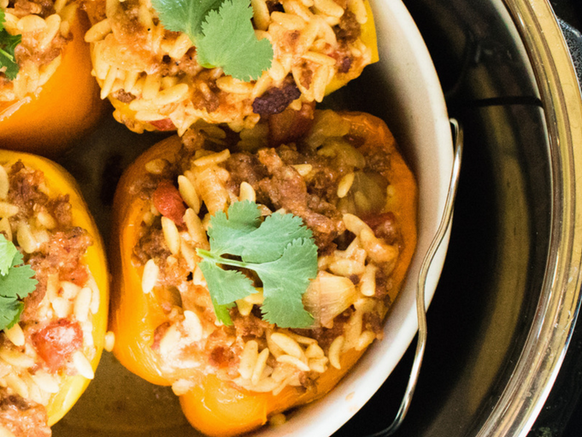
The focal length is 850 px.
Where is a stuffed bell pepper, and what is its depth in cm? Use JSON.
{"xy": [260, 264], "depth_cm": 22.1}
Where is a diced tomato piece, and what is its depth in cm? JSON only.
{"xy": [58, 343], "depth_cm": 22.8}
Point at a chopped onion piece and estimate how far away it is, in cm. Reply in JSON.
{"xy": [329, 298], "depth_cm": 22.9}
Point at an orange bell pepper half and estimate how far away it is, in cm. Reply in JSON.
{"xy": [156, 305], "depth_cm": 23.6}
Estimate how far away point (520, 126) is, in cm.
24.0
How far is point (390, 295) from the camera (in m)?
0.241
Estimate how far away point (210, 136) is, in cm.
24.6
